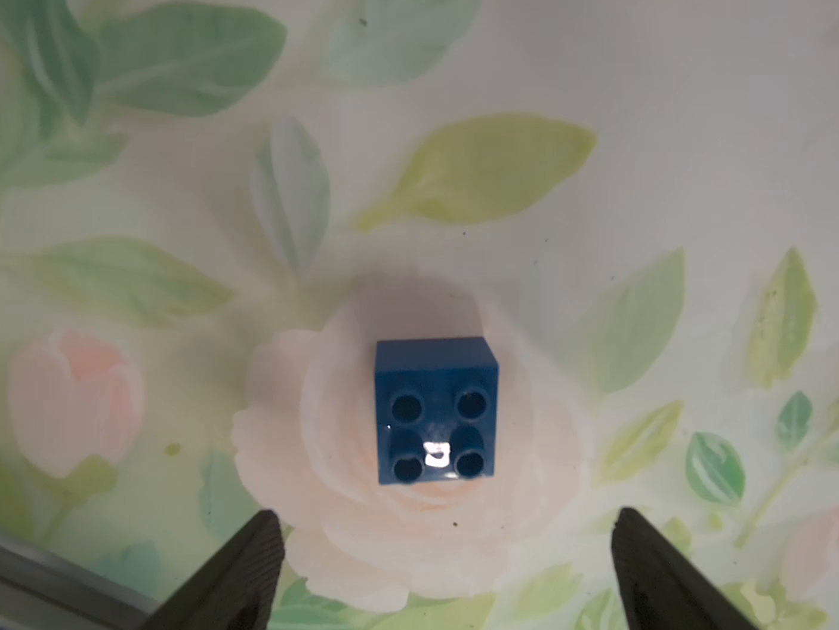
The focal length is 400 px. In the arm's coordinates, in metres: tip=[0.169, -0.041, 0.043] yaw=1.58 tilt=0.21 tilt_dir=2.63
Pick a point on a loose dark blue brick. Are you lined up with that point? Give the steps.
Loose dark blue brick: at (435, 414)
Going straight down, the gripper lands at: (444, 483)
Gap right in the image ≈ -0.003 m
Gap up in the image ≈ 0.020 m
Image right, in the arm's axes = (cos(yaw), sin(yaw)) = (cos(1.58), sin(1.58)) = (-0.009, 1.000)
Image up, in the arm's axes = (-sin(yaw), cos(yaw)) = (-1.000, -0.009)
Move = gap right × image right + gap up × image up = -0.003 × (-0.009, 1.000) + 0.020 × (-1.000, -0.009) = (-0.020, -0.003) m
New position = tip + move = (0.169, -0.041) + (-0.020, -0.003) = (0.149, -0.044) m
Distance to move = √((-0.020)² + (-0.003)²) = 0.02022 m
Lined up (within 0.02 m)? 0.02022 ≥ 0.02, so no
